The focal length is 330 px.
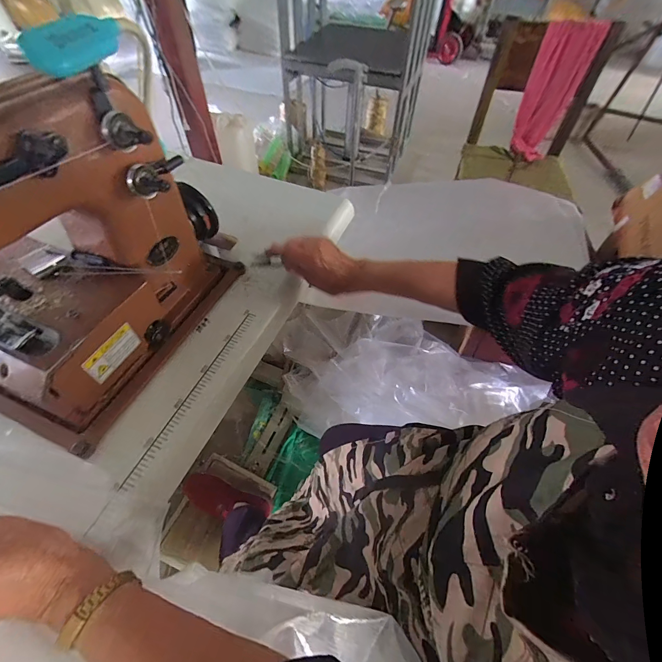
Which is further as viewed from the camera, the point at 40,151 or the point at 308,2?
the point at 308,2

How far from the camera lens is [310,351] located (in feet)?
3.939

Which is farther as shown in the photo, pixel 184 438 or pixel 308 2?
pixel 308 2

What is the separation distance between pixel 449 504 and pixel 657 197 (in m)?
0.929

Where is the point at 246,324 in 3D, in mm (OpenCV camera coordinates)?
(-118, -9, 463)

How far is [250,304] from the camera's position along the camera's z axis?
1.597 feet

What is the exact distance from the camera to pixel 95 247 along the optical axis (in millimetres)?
382

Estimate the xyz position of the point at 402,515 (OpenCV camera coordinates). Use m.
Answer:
(0.094, 0.243, 0.433)

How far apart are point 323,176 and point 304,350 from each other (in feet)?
4.074

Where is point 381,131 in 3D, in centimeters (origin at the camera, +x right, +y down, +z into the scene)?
(34.4, -136.7, 226.1)

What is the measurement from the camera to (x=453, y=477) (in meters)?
0.346

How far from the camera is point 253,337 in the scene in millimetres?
451

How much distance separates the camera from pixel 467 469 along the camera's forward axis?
1.084 feet

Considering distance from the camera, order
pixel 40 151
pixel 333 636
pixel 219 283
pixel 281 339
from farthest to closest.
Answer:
pixel 281 339 > pixel 219 283 > pixel 333 636 > pixel 40 151

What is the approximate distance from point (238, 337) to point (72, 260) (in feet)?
0.670

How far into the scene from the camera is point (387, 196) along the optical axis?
1.027 meters

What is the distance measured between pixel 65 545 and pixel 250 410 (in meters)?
0.861

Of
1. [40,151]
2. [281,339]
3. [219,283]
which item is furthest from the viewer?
[281,339]

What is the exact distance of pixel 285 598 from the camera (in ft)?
1.115

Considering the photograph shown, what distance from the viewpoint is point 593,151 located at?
2.013m

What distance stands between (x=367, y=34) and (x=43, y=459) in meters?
2.357

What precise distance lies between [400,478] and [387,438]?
0.340ft

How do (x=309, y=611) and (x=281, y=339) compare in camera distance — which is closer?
(x=309, y=611)
